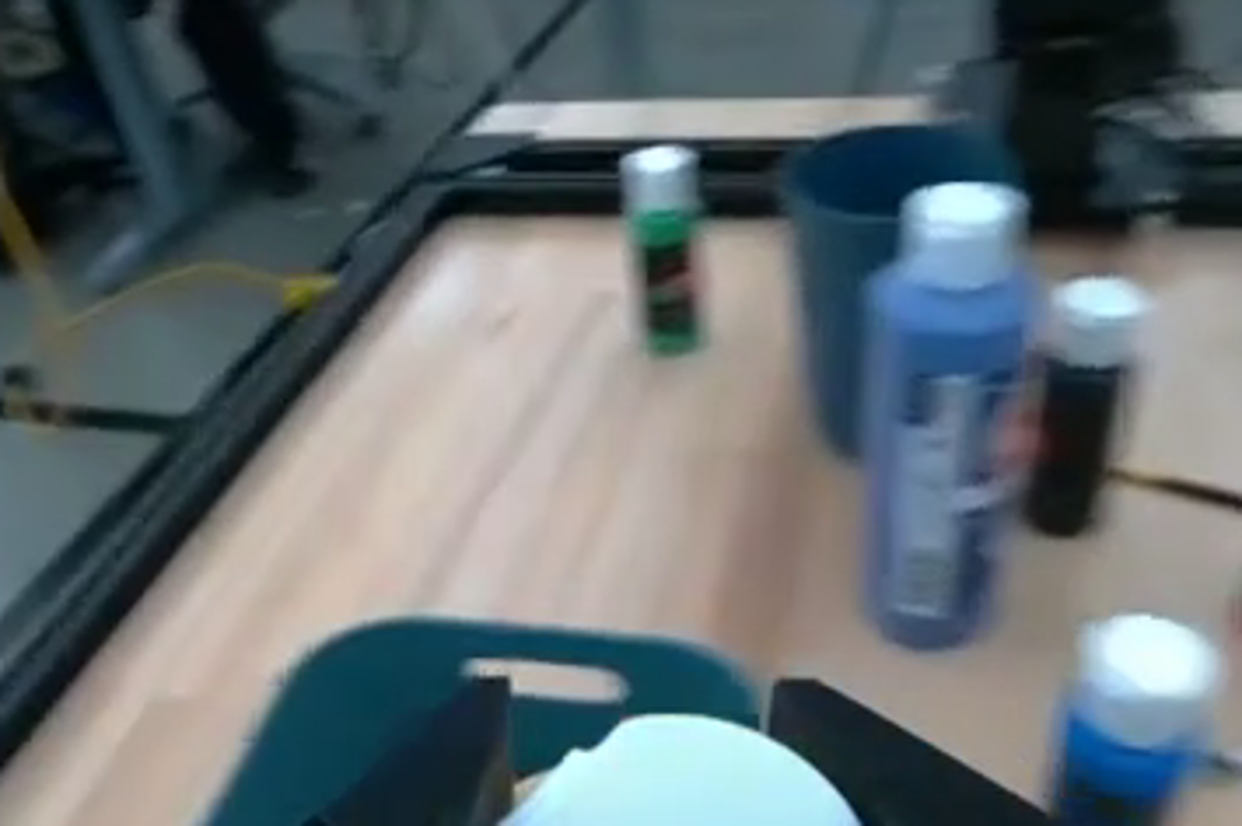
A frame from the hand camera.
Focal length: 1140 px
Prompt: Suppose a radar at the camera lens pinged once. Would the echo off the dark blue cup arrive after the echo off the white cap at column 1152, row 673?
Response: yes

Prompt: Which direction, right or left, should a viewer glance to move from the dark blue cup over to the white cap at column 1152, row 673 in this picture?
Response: right

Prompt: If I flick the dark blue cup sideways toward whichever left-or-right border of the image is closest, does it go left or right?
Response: right

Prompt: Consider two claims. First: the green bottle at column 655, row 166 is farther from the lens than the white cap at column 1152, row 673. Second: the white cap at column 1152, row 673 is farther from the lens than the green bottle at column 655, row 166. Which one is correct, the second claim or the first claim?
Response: the first claim

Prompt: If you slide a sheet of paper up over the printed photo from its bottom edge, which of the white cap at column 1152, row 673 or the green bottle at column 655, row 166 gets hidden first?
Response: the white cap

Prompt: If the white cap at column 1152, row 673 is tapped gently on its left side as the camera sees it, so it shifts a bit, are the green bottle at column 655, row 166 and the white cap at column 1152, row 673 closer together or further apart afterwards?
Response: further apart

